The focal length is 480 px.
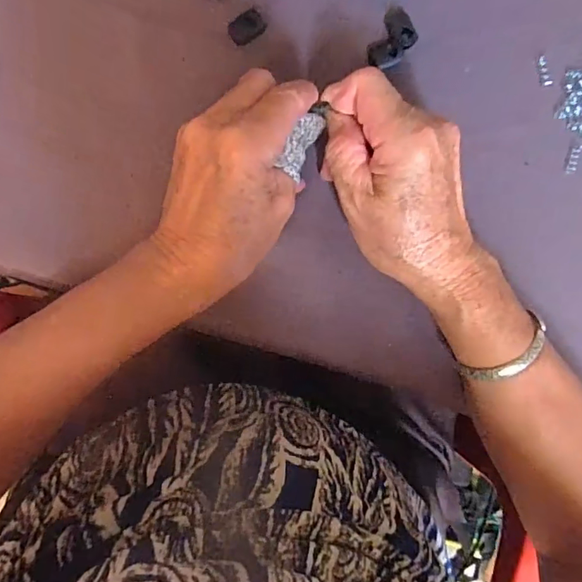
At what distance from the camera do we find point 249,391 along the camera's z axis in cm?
34.2

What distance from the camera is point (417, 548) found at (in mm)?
302

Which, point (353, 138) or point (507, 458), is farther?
point (507, 458)

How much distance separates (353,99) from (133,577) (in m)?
0.26

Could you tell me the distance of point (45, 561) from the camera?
269 mm

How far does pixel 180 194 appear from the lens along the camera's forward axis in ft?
0.79

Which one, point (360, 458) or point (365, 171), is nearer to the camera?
point (365, 171)

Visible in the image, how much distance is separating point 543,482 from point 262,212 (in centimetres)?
22.7

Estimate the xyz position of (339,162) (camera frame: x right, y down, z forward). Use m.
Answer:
(0.026, -0.070, 0.262)

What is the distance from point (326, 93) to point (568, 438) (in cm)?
23.9

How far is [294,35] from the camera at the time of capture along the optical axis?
301mm

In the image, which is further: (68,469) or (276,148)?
(68,469)

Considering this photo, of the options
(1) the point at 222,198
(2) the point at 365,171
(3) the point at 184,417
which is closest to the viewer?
(1) the point at 222,198

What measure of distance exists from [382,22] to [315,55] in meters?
0.05

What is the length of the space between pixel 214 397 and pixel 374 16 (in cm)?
27.1

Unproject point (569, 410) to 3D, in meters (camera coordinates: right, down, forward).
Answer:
(0.158, 0.067, 0.274)

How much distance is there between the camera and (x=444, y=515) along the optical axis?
405 millimetres

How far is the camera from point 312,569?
0.811 feet

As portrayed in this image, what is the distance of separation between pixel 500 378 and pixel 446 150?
13.1cm

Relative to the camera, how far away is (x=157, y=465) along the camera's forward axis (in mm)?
290

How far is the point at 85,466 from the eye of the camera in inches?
12.12

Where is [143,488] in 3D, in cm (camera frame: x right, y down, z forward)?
(-8.6, 11.4, 27.9)

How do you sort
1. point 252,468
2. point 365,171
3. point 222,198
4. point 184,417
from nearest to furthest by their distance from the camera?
1. point 222,198
2. point 365,171
3. point 252,468
4. point 184,417
